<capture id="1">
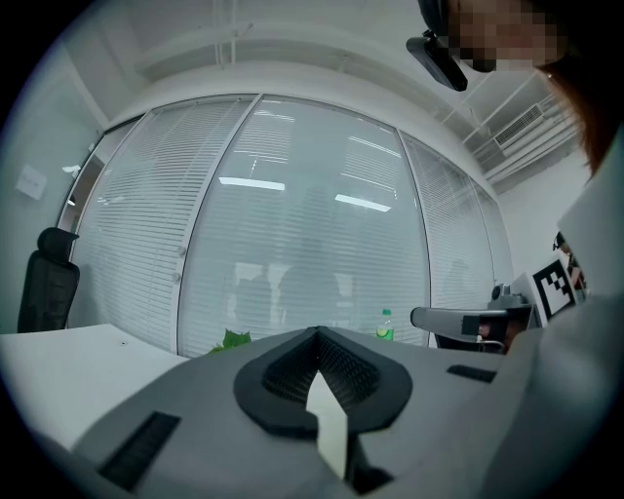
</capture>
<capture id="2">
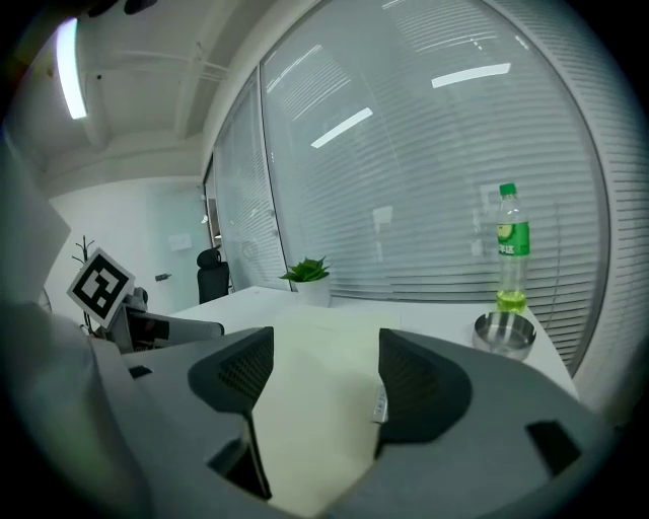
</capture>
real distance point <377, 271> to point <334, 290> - 0.183 meters
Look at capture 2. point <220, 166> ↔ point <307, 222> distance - 1.237 meters
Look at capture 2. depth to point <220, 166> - 1.097 meters
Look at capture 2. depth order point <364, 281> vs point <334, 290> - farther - Point <334, 290>
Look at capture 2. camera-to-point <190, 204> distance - 1.556 meters
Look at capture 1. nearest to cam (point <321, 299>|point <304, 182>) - Point <321, 299>
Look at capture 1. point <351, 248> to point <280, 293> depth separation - 0.094 meters
